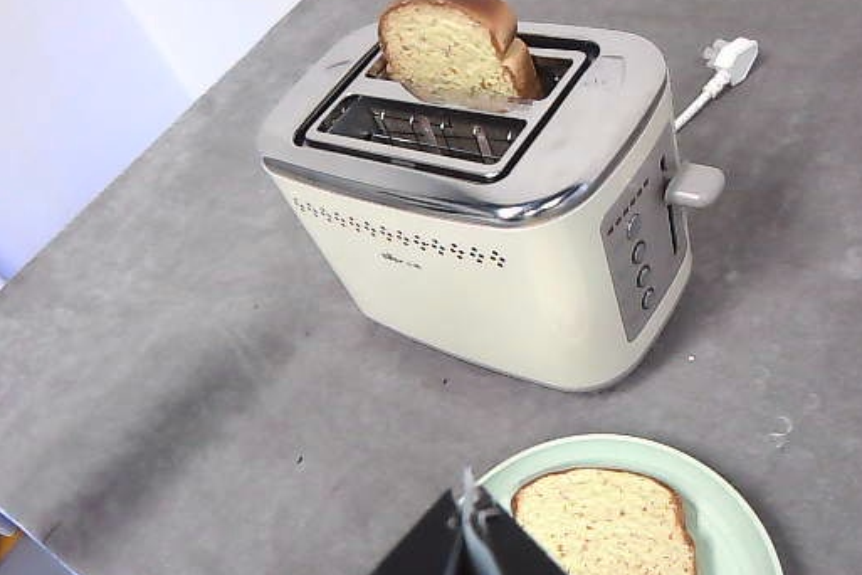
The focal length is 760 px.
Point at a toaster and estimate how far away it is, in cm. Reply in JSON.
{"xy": [511, 234], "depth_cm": 39.4}
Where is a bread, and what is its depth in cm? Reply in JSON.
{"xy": [612, 525], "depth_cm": 43.5}
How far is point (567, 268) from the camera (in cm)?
41.1
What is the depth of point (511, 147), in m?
0.406
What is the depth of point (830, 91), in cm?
61.8
